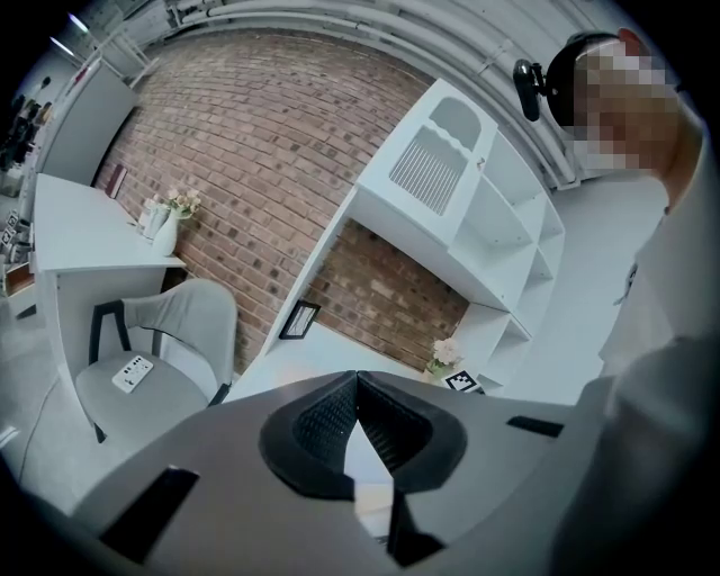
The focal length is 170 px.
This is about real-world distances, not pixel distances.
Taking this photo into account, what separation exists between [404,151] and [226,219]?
748mm

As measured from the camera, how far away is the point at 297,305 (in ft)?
1.77

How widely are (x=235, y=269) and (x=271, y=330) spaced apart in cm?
44.0

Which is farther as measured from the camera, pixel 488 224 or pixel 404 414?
pixel 488 224

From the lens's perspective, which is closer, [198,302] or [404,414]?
[404,414]

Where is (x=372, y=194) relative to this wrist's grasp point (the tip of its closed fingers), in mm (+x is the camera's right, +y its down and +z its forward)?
(35, -285, 273)

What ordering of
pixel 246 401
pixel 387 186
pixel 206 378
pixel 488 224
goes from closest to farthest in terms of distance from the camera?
1. pixel 246 401
2. pixel 387 186
3. pixel 206 378
4. pixel 488 224

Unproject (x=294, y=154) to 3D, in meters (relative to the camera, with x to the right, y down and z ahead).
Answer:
(-0.275, -0.603, 0.623)

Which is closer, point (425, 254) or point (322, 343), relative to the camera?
point (425, 254)

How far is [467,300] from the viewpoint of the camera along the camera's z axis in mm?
827

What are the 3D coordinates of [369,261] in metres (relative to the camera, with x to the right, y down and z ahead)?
(0.061, -0.117, 0.728)

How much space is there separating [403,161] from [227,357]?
0.79 m

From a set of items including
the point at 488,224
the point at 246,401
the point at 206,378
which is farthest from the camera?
the point at 488,224

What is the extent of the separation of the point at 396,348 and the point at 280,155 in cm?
106.1

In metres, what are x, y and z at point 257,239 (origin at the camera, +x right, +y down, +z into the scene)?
(-0.419, -0.212, 0.652)

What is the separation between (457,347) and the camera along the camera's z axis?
0.62 meters

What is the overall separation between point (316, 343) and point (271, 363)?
26.4 cm

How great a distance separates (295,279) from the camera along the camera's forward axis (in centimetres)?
69.5

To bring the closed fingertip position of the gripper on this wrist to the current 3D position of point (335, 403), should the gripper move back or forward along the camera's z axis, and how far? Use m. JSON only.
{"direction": "back", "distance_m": 0.030}

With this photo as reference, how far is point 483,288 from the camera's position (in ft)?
1.66

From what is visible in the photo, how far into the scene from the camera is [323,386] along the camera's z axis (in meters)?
0.08

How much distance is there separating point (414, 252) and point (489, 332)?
0.45 meters

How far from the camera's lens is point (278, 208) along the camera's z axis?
0.65m

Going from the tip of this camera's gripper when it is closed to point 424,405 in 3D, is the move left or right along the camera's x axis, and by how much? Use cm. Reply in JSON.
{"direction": "right", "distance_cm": 2.2}

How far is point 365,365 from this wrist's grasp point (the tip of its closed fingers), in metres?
0.65

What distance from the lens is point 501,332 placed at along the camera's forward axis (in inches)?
20.48

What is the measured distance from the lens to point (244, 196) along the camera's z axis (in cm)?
61.8
